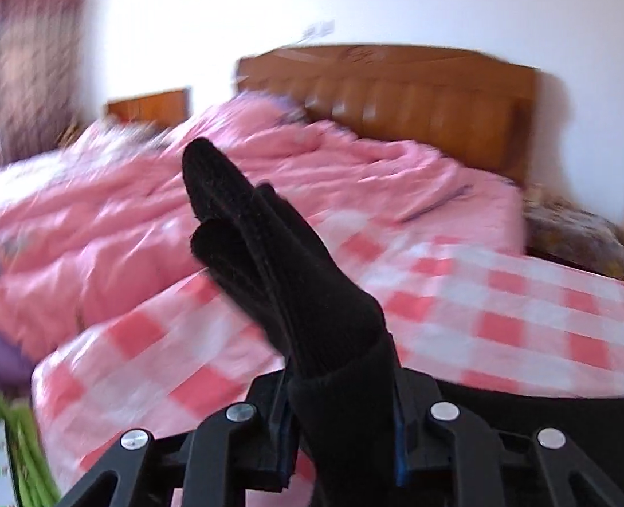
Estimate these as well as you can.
Is the spot at pixel column 507, row 192 or the spot at pixel column 251, row 112 the nearer one? spot at pixel column 507, row 192
Is the spot at pixel column 387, row 104 or the spot at pixel column 150, row 32 the nearer one? spot at pixel column 387, row 104
Is the spot at pixel column 109, row 262 or the spot at pixel column 470, row 10 the nearer one? spot at pixel column 109, row 262
So how far away from us is the spot at pixel column 480, row 217 in this picture? Measure in metres. Just the number. 0.97
Estimate how far the spot at pixel column 109, row 262 lies from the spot at pixel column 251, row 112 in the physical scene. Measure in metres. Just the number. 1.24
What distance is there between the spot at pixel column 507, row 192 and the spot at pixel column 470, row 10? Measure in metres. Just the number. 0.97
How far is the spot at pixel column 480, row 217 located from the spot at pixel column 150, row 32? Measure in metres. Just the number. 2.90
